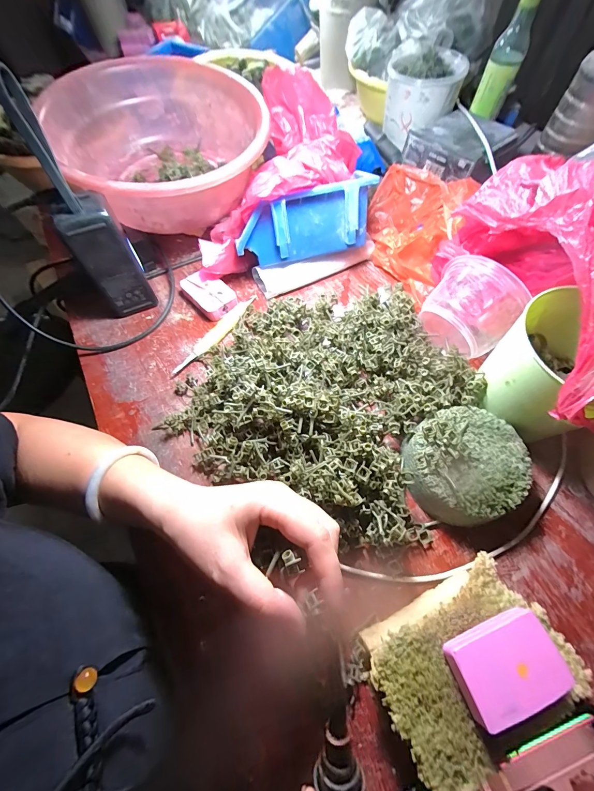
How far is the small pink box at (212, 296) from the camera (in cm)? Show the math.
Opposite edges: (190, 275), (228, 312)
Actual size across the line of sight ~ 7.0 cm
Size in pixels = sqrt((228 - 190)**2 + (312 - 275)**2) = 53 px
Focal length ~ 310 px
Depth = focal length * actual size / size in pixels = 310 * 7.0 / 53 = 40.9 cm
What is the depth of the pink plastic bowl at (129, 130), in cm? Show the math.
Opposite edges: (36, 115), (270, 115)
Actual size across the line of sight ~ 29.3 cm
Size in pixels = 270 - 36 = 234 px
Depth = focal length * actual size / size in pixels = 310 * 29.3 / 234 = 38.8 cm
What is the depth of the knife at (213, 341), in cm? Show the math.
Opposite edges: (172, 377), (254, 297)
Actual size across the line of sight ~ 14.5 cm
Size in pixels = sqrt((254 - 172)**2 + (377 - 297)**2) = 115 px
Depth = focal length * actual size / size in pixels = 310 * 14.5 / 115 = 39.1 cm
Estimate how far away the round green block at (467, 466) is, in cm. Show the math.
Opposite edges: (403, 466), (532, 466)
Actual size across the line of sight ~ 12.3 cm
Size in pixels = 532 - 403 = 129 px
Depth = focal length * actual size / size in pixels = 310 * 12.3 / 129 = 29.6 cm
